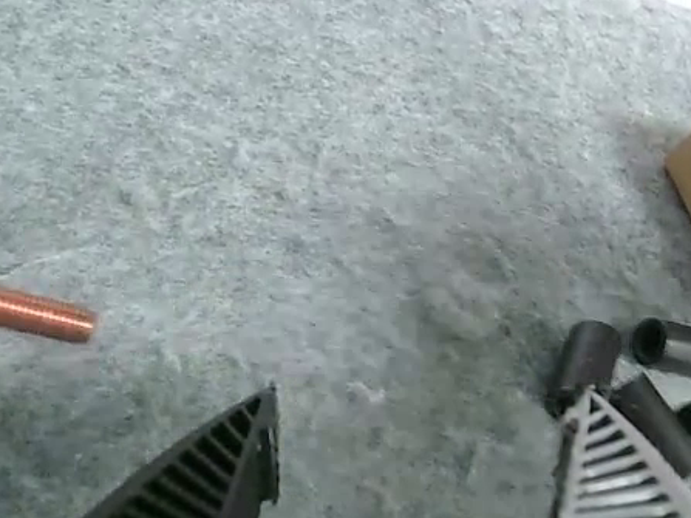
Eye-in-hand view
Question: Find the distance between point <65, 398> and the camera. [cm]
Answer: approx. 16.7 cm

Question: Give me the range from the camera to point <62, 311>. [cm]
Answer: approx. 17.5 cm

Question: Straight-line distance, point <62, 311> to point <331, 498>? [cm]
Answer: approx. 8.4 cm

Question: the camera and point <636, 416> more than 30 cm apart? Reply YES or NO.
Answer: NO

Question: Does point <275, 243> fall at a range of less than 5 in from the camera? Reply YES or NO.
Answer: NO

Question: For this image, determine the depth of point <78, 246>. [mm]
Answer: approx. 193 mm

